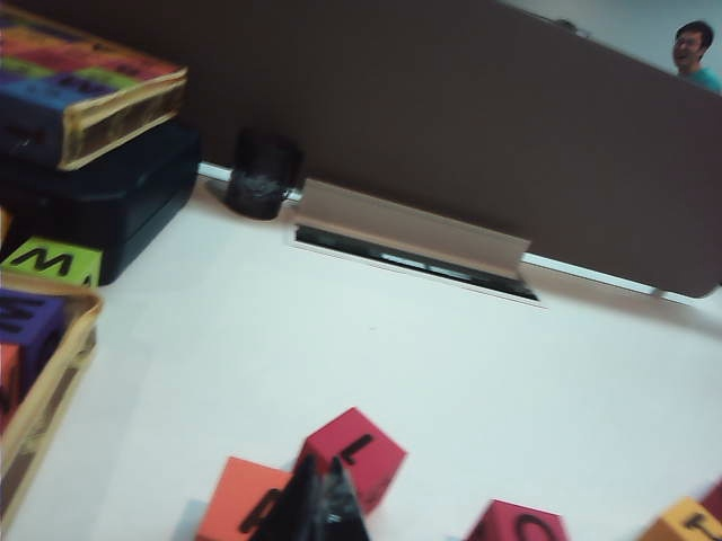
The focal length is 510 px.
**Question:** Which of the H-topped yellow block @ (685, 521) or the green block @ (61, 262) survives longer if the picture is cropped upward from its bottom?
**Answer:** the green block

**Question:** Does a leftward nudge carry the green block @ (61, 262) toward the centre or away from the centre of the image?
**Answer:** away from the centre

**Question:** Tap the H-topped yellow block @ (685, 521) on its side nearest the red block @ (504, 521). Does it scoot left or right as the camera sees it?
**Answer:** right

**Question:** In a horizontally flipped copy of this image, which side of the green block @ (61, 262) would the orange block @ (249, 487) be on, left or right?
**Answer:** left

**Question:** If the H-topped yellow block @ (685, 521) and the red block @ (504, 521) swapped places, which way would the red block @ (504, 521) have to move across the image, right or left?
**Answer:** right

